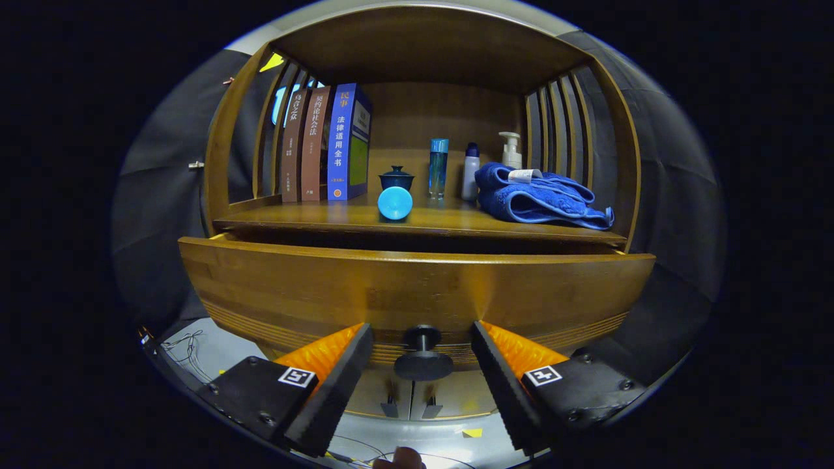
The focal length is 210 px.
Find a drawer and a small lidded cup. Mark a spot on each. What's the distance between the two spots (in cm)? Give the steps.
Drawer: pixel (417, 290), depth ~ 12.5 cm
Small lidded cup: pixel (396, 178), depth ~ 38.3 cm
Offset in the image plane ~ 17.8 cm
Depth offset = 38.3 - 12.5 = 25.8 cm
Straight-line distance = sqrt(offset in the image plane**2 + depth offset**2) = sqrt(17.8**2 + 25.8**2) = 31.3 cm
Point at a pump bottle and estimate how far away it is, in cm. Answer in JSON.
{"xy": [511, 150], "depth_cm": 38.3}
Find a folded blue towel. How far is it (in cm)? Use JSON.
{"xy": [541, 195], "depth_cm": 21.4}
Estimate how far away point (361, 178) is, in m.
0.434
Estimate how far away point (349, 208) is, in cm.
26.0
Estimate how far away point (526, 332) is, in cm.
14.1
